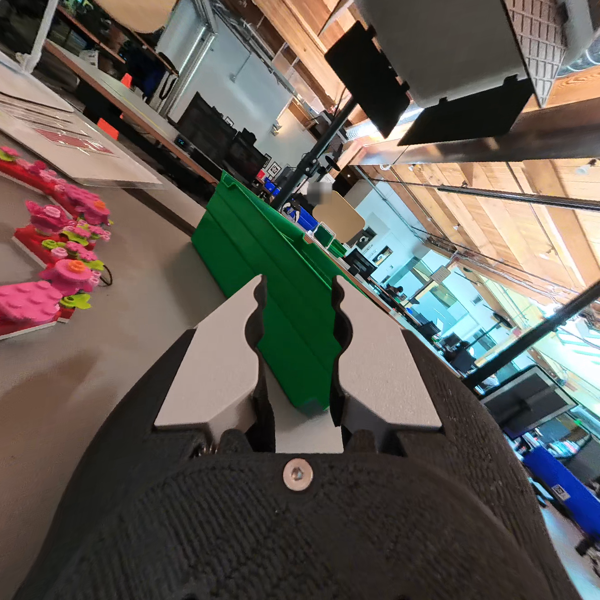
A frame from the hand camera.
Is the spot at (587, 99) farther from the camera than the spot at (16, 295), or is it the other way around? the spot at (587, 99)
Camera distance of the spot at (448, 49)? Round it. around 0.35 m
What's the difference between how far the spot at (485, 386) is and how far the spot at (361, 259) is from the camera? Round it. around 1.26 m
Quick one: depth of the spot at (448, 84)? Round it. around 0.40 m
